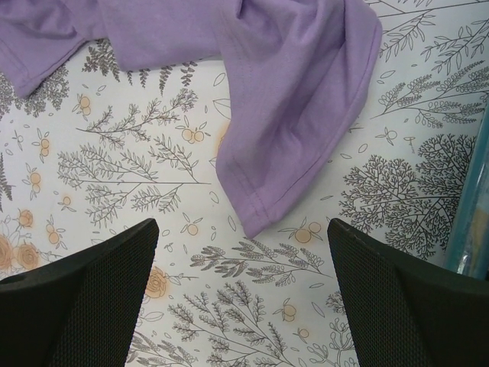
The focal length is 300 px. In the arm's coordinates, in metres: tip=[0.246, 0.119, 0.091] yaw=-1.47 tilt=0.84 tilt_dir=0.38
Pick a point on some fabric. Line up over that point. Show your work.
Fabric: pixel (299, 56)
Spot straight below the gripper: (270, 207)
Error right in the picture ≈ 0.024 m
Error up in the picture ≈ 0.089 m
Picture right, in the arm's axes = (cos(yaw), sin(yaw)) = (cos(-1.47), sin(-1.47)) = (0.101, -0.995)
Picture up, in the arm's axes = (-sin(yaw), cos(yaw)) = (0.995, 0.101)
Move = error right × picture right + error up × picture up = 0.024 × (0.101, -0.995) + 0.089 × (0.995, 0.101) = (0.091, -0.015) m
Target = tip + move = (0.246, 0.119) + (0.091, -0.015) = (0.337, 0.104) m
Length of the move = √(0.091² + (-0.015)²) = 0.092 m
Lined up before moving (within 0.02 m)? 0.092 ≥ 0.02, so no
